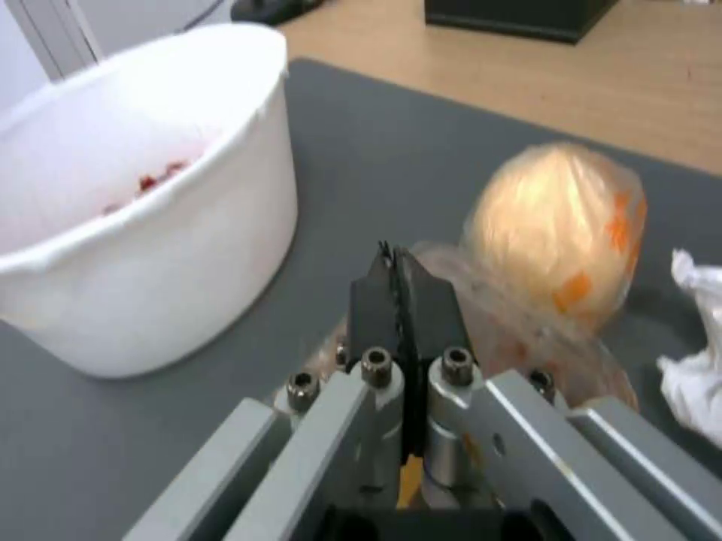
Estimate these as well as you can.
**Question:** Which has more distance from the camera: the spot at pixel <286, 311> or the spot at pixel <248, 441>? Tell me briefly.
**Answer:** Farther: the spot at pixel <286, 311>

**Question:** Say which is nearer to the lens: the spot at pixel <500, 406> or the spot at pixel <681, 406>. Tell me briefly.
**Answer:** The spot at pixel <500, 406>, it seems.

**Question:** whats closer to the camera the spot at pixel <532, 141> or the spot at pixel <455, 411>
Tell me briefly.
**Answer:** The spot at pixel <455, 411>, I think.

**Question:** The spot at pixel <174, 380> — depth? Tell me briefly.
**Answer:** 219 millimetres or so.

